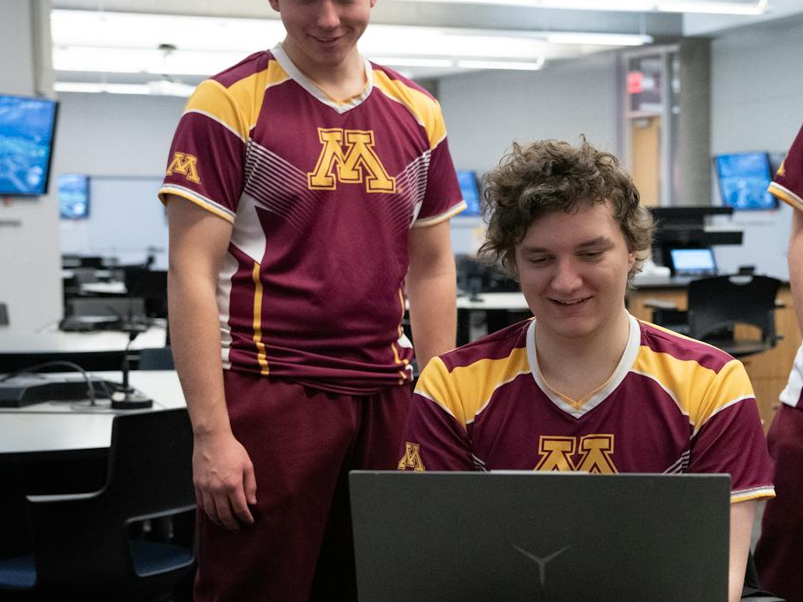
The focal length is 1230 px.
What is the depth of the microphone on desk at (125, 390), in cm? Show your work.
Opposite edges: (129, 331), (145, 409)
Actual size ≈ 21.5 cm
Apparent size = √((145 - 129)² + (409 - 331)²) = 80 px
Depth = focal length × actual size / apparent size = 1230 × 21.5 / 80 = 330.6 cm
